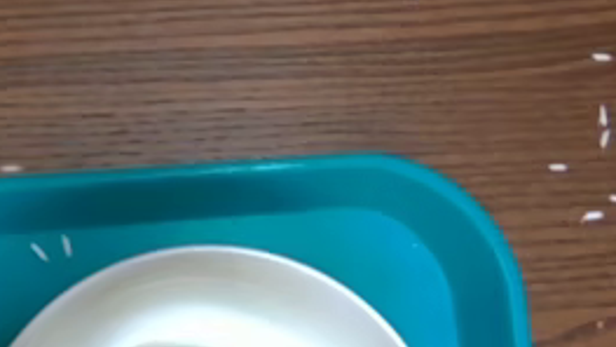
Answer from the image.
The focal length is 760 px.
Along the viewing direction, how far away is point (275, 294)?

0.180 metres.

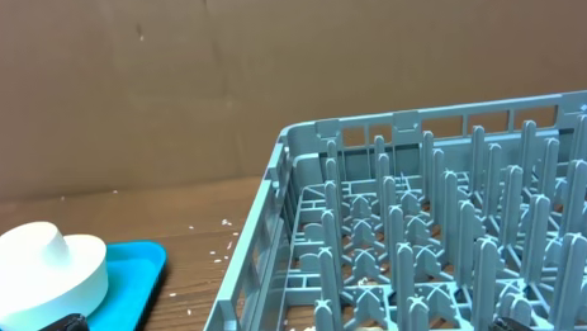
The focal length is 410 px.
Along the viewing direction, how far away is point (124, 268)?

0.450 metres.

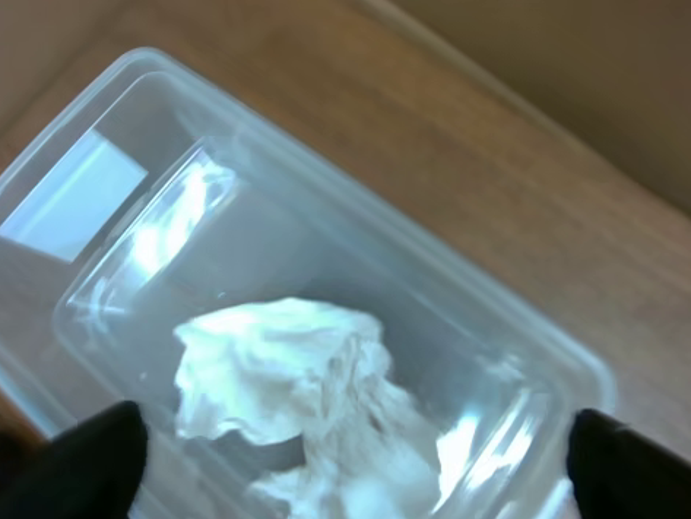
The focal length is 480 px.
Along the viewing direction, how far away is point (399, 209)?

0.348 metres.

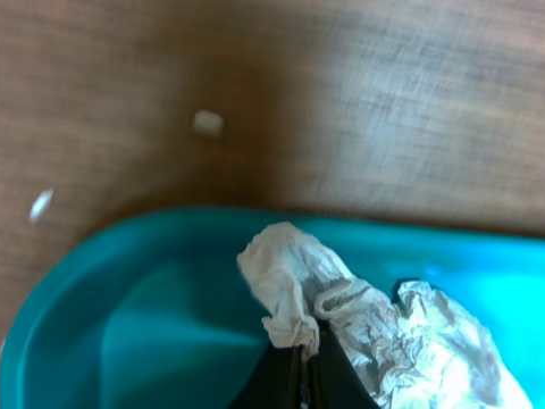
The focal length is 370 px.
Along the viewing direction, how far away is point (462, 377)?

0.096 metres.

